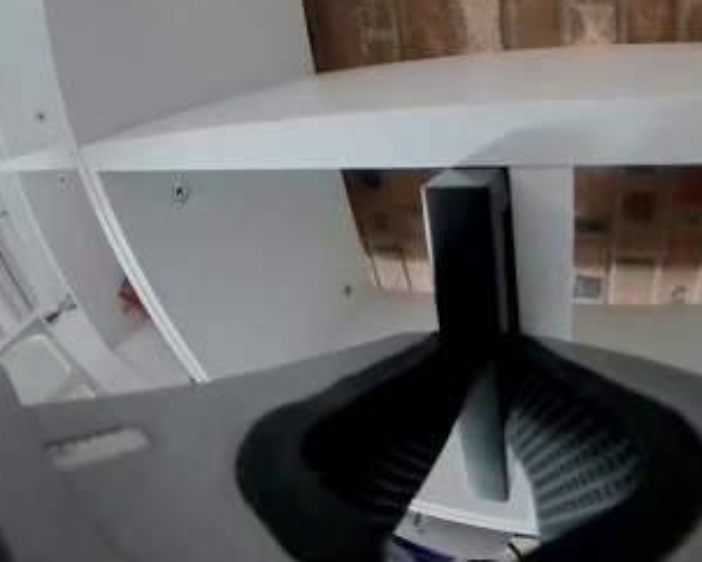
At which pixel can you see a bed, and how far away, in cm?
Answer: I don't see any bed in this image.
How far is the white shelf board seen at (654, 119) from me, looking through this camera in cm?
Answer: The white shelf board seen at (654, 119) appears at a camera distance of 4.9 cm.
